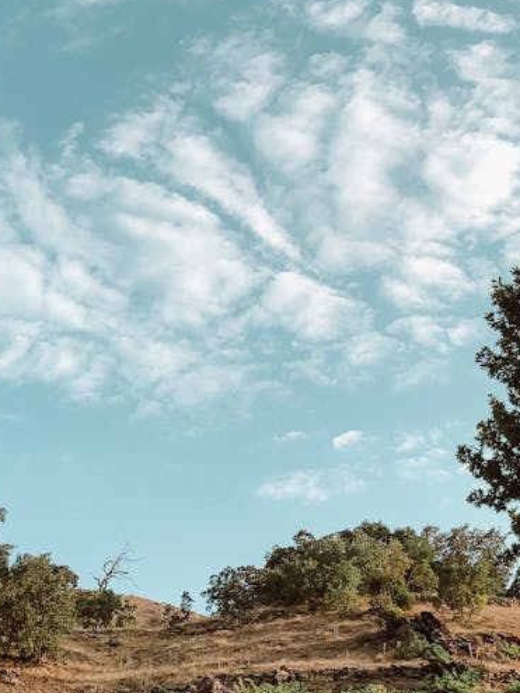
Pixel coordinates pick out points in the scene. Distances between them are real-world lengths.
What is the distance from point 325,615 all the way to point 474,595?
10225 millimetres

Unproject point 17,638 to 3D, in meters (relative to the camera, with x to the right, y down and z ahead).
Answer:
(-14.16, 16.74, 42.67)

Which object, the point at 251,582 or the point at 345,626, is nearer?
the point at 345,626

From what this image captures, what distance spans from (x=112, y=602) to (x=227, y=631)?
16.6m

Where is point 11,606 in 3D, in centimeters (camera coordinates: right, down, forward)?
(-1463, 1505, 4293)

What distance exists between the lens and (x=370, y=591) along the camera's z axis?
204ft

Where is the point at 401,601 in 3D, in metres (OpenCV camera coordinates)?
(8.88, 16.42, 51.47)

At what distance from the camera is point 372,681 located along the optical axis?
3585 cm

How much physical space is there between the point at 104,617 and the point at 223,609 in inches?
417

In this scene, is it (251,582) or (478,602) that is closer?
(478,602)

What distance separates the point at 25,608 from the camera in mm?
42853

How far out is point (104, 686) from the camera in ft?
136

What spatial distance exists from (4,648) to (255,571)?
28.2 m

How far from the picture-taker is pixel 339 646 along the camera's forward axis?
144ft

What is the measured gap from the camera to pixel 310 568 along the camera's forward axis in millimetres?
59401

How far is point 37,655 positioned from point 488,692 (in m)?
25.1

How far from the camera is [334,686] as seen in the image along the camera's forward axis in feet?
117

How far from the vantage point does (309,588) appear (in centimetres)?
5858

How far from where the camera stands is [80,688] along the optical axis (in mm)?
40868

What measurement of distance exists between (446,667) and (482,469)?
66.7ft
